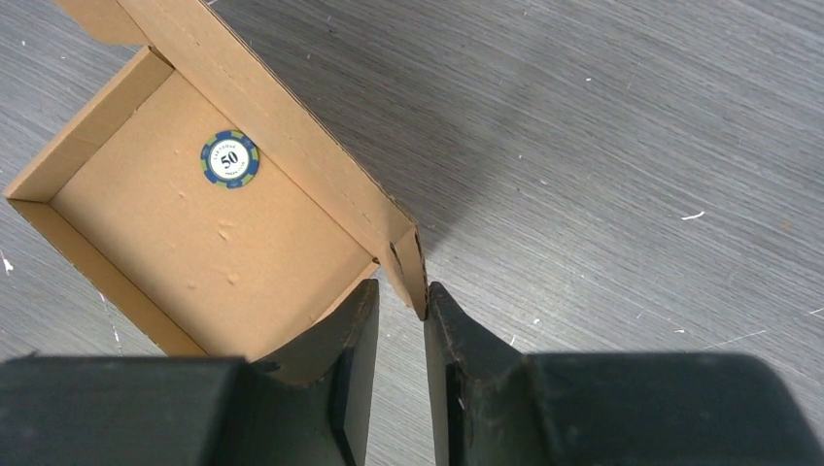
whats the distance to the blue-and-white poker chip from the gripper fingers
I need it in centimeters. 19.6
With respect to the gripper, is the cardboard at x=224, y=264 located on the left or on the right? left
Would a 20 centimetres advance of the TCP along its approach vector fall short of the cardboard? nope
